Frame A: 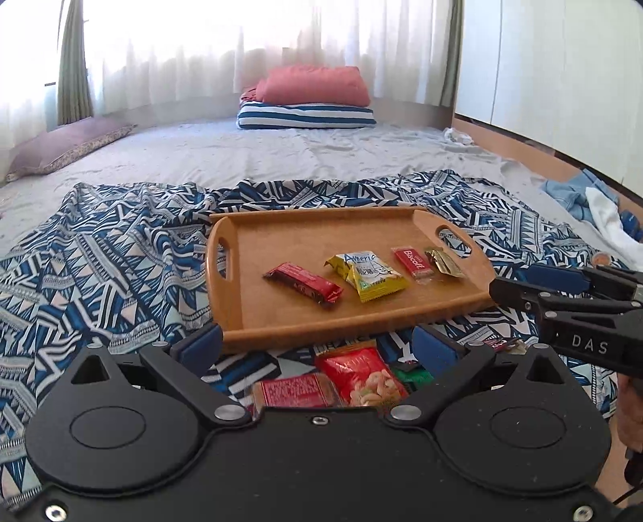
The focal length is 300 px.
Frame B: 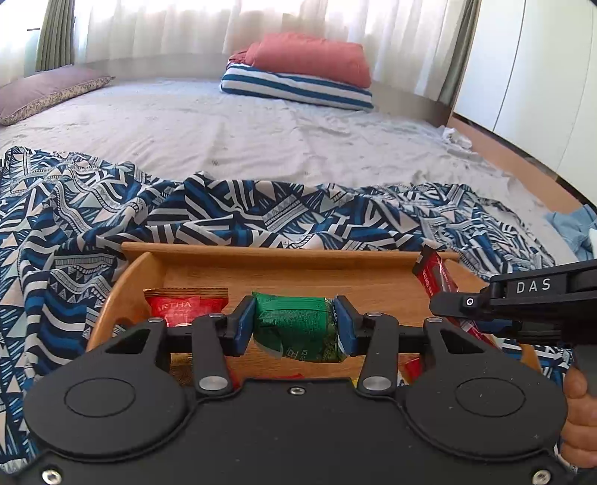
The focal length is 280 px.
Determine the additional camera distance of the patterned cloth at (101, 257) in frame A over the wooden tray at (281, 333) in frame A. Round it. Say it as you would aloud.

Four inches.

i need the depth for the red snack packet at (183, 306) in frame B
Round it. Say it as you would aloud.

Six inches.

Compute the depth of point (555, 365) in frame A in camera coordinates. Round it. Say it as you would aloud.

Three inches.

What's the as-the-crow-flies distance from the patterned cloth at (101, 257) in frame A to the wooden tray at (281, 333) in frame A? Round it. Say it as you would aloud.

Twelve inches.

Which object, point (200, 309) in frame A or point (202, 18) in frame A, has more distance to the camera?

Point (202, 18) in frame A.

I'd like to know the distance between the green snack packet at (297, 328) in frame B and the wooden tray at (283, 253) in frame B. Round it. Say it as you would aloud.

Five inches.

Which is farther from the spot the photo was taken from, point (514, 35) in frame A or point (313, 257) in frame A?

Point (514, 35) in frame A.

